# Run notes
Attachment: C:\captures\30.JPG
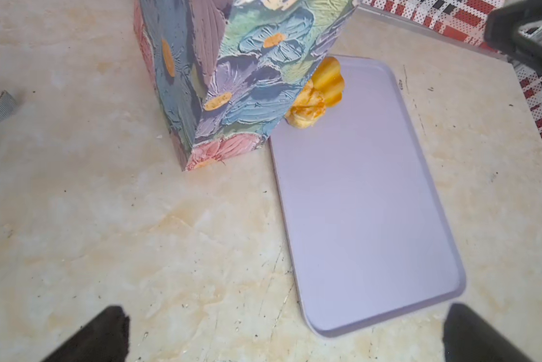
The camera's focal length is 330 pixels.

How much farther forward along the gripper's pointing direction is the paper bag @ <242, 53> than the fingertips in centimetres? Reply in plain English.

Roughly 17.3 cm.

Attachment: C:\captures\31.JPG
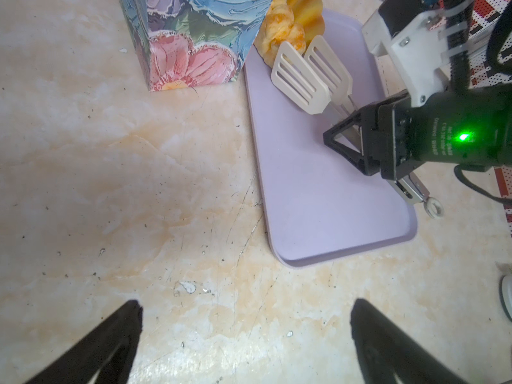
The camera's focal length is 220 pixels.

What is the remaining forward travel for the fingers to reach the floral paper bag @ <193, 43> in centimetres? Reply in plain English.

Close to 17.8 cm.

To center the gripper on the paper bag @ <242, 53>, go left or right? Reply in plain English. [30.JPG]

Left for the paper bag @ <242, 53>.

